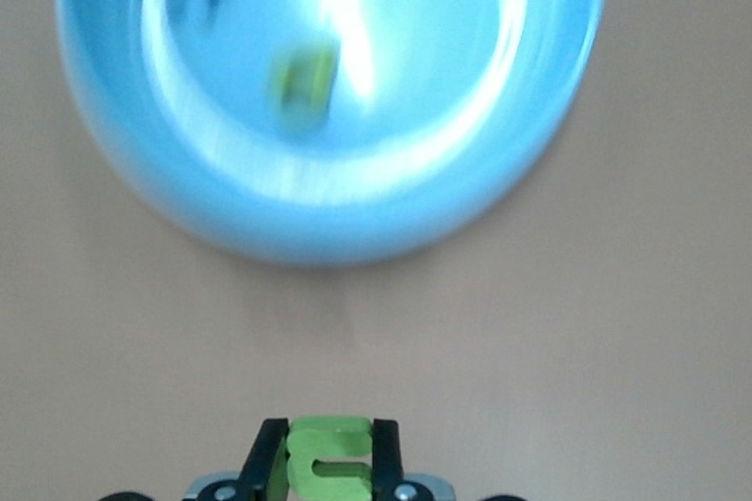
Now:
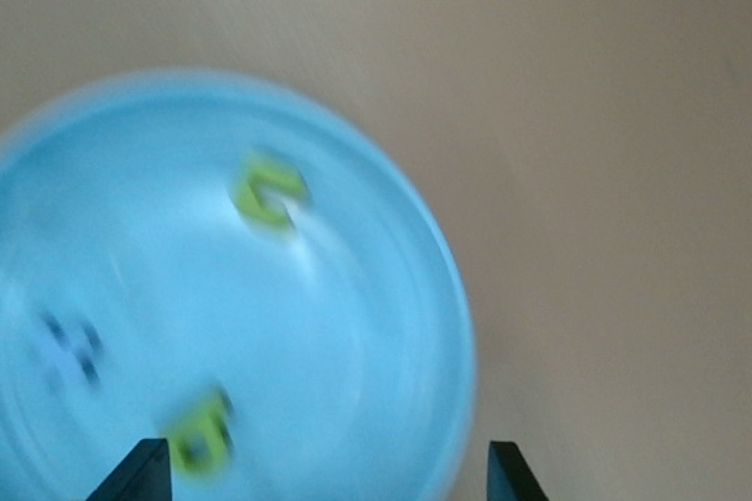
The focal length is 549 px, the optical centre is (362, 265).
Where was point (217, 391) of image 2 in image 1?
[332, 44]
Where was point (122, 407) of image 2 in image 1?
[237, 40]
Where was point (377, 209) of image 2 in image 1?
out of view
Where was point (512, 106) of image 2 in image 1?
out of view
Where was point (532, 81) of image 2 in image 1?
out of view
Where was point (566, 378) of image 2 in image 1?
[677, 112]
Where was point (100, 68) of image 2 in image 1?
out of view
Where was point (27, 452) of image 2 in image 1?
[140, 57]
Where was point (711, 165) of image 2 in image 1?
out of view
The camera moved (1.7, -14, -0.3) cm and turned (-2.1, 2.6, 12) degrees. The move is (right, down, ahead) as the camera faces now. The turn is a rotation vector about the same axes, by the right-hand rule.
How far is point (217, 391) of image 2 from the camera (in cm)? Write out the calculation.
In image 1: (332, 44)
Lens distortion: small
With the camera's turn undone = (332, 44) rotated by (2.1, -2.6, -12) degrees = (258, 33)
Disparity in y = 33 - 391 = -358 px
Pixels from centre = 33 - 265 = -232 px
Depth = (focal length * move down - pixels from centre * move ahead) / disparity = (549 * (-14) - (-232) * (-0.3)) / (-358) = (-7686 - 69.6) / (-358) = -7755.6 / (-358) = 21.7 cm
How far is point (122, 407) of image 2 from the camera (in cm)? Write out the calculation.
In image 1: (237, 40)
Lens distortion: small
With the camera's turn undone = (237, 40) rotated by (2.1, -2.6, -12) degrees = (161, 48)
Disparity in y = 48 - 407 = -359 px
Pixels from centre = 48 - 265 = -217 px
Depth = (focal length * move down - pixels from centre * move ahead) / disparity = (549 * (-14) - (-217) * (-0.3)) / (-359) = (-7686 - 65.1) / (-359) = -7751.1 / (-359) = 21.6 cm
